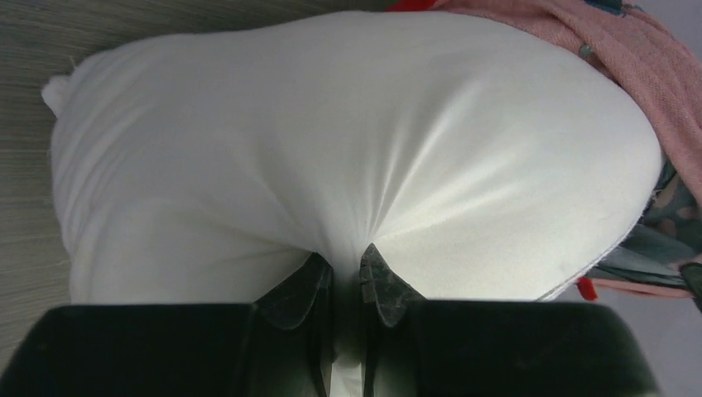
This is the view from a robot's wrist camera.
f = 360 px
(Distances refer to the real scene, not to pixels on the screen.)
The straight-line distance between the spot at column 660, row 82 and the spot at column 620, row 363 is 13 inches.
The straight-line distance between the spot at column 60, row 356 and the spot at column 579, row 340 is 2 inches.
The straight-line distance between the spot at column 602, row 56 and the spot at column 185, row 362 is 13 inches.
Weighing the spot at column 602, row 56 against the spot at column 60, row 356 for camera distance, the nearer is the spot at column 60, row 356.
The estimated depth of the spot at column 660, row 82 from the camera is 10 inches.
